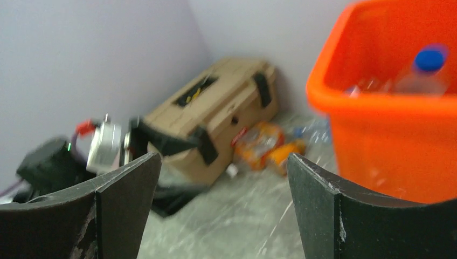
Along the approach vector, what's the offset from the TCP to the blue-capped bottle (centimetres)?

16.7 centimetres.

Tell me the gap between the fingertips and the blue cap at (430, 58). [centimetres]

30.4 centimetres.

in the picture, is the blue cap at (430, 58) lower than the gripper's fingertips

No.

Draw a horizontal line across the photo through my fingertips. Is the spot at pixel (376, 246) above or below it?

Below.

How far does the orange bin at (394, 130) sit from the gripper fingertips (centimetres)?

18.5 centimetres.

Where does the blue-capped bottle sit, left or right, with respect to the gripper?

Right.

